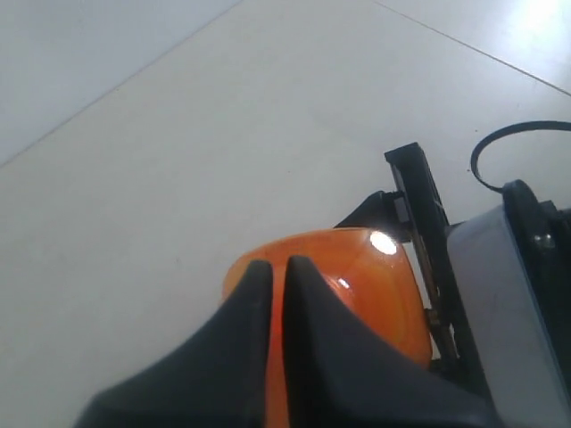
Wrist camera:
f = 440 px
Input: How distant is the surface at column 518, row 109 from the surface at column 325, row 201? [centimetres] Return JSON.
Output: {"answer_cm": 24.0}
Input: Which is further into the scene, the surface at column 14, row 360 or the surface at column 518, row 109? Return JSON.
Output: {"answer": "surface at column 518, row 109"}
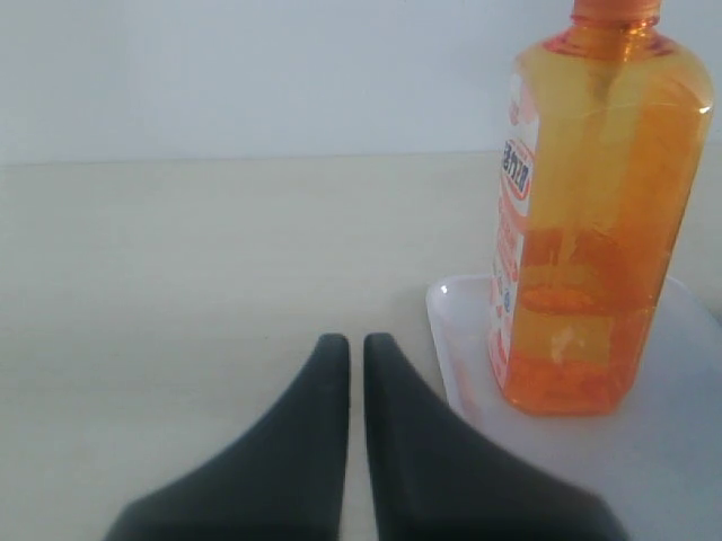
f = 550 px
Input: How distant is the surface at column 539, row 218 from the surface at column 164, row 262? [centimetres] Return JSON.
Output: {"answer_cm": 32.3}
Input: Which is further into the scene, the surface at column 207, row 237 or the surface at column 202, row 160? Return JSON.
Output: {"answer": "surface at column 202, row 160"}
